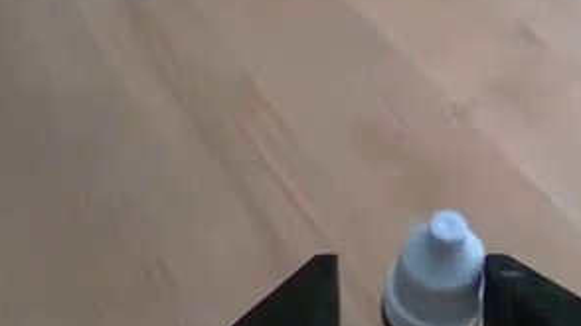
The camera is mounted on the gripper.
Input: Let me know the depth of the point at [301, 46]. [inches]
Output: around 8.2 in
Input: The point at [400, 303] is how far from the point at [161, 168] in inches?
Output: around 3.4 in
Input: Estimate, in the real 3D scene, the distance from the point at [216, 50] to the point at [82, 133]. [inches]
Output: around 2.0 in
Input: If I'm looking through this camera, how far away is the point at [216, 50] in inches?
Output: around 8.2 in
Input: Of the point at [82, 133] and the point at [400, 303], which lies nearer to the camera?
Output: the point at [400, 303]
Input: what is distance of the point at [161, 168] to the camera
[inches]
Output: around 6.9 in
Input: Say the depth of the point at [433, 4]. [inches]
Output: around 8.7 in
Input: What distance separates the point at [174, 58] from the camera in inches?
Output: around 8.1 in
